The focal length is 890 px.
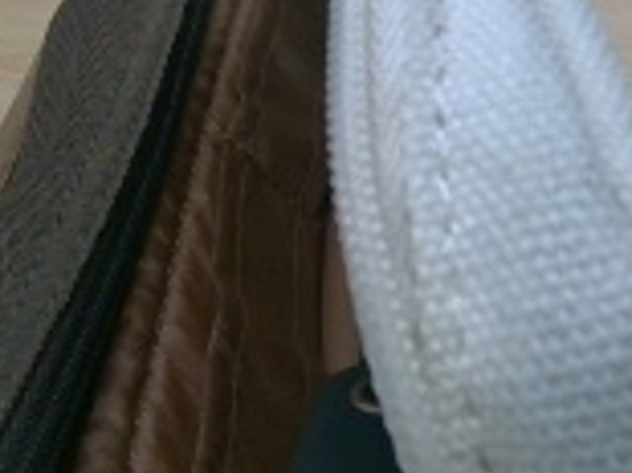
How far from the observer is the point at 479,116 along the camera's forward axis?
0.233ft

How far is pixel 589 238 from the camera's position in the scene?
0.217ft

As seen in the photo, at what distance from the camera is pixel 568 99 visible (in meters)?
0.071

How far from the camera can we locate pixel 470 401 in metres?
0.064

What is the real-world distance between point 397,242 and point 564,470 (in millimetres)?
21

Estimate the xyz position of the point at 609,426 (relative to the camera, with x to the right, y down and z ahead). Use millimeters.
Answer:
(21, 14, 63)

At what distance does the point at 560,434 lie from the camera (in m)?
0.063

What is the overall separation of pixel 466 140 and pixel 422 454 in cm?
2.5

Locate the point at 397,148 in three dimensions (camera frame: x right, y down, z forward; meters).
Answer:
(0.007, -0.007, 0.072)

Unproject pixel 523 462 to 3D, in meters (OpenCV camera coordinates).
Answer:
(0.015, 0.016, 0.063)

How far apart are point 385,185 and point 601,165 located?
1.7 cm

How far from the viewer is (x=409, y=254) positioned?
6.9cm

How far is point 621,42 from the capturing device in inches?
10.42

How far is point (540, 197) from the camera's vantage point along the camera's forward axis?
68 mm

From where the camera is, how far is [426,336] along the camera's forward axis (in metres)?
0.067
